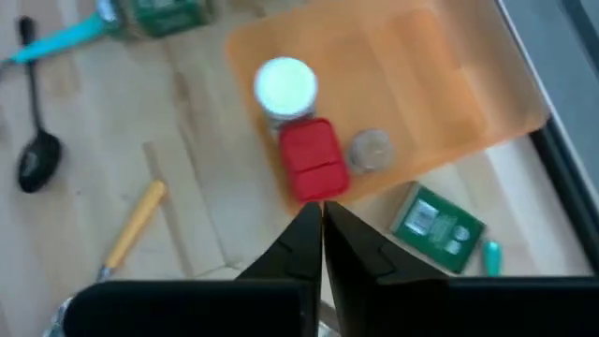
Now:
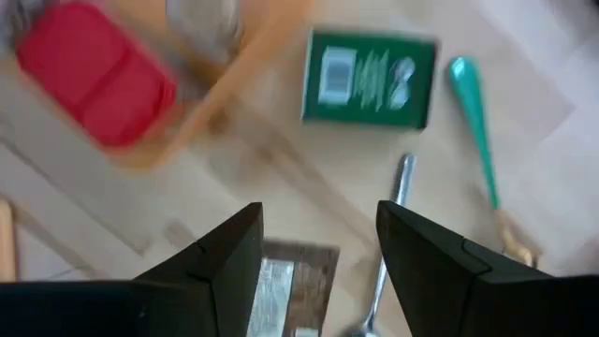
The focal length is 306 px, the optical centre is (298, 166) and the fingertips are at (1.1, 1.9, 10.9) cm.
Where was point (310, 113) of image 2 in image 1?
[399, 230]
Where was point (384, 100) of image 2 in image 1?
[443, 245]
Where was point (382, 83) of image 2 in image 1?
[446, 236]
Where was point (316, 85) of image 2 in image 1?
[408, 217]
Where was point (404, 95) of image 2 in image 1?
[456, 248]
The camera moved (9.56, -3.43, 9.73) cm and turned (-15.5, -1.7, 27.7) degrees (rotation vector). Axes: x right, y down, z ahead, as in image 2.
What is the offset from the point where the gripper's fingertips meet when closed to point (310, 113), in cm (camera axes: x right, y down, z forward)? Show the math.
Match in image 1: (399, 230)
Lens distortion: small
With the camera's turn undone = (399, 230) rotated by (15.5, 1.7, -27.7) degrees = (408, 93)
Disparity in x = 408 - 310 = 98 px
Pixels from centre = 408 - 298 = 110 px
Depth = (focal length * move right - pixels from centre * move ahead) / disparity = (306 * 9.56 - 110 * 9.73) / 98 = (2925.36 - 1070.3) / 98 = 1855.06 / 98 = 18.9 cm
Right of the camera = (x - centre x) * depth / focal length = (310 - 298) * 18.9 / 306 = 0.7 cm
Down from the camera = (y - centre y) * depth / focal length = (113 - 166) * 18.9 / 306 = -3.3 cm
From the fingertips = (right, down, depth) - fingertips = (0.7, -3.3, 18.9) - (1.1, 1.9, 10.9) = (-0.4, -5.2, 8.0) cm
Between the fingers? no
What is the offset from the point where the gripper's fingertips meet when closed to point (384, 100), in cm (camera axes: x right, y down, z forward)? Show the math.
Match in image 1: (443, 245)
Lens distortion: small
With the camera's turn undone = (443, 245) rotated by (15.5, 1.7, -27.7) degrees = (454, 85)
Disparity in x = 454 - 384 = 70 px
Pixels from centre = 454 - 298 = 156 px
Depth = (focal length * move right - pixels from centre * move ahead) / disparity = (306 * 9.56 - 156 * 9.73) / 70 = (2925.36 - 1517.88) / 70 = 1407.48 / 70 = 20.1 cm
Right of the camera = (x - centre x) * depth / focal length = (384 - 298) * 20.1 / 306 = 5.6 cm
Down from the camera = (y - centre y) * depth / focal length = (100 - 166) * 20.1 / 306 = -4.3 cm
From the fingertips = (right, down, depth) - fingertips = (5.6, -4.3, 20.1) - (1.1, 1.9, 10.9) = (4.5, -6.2, 9.2) cm
Between the fingers? no
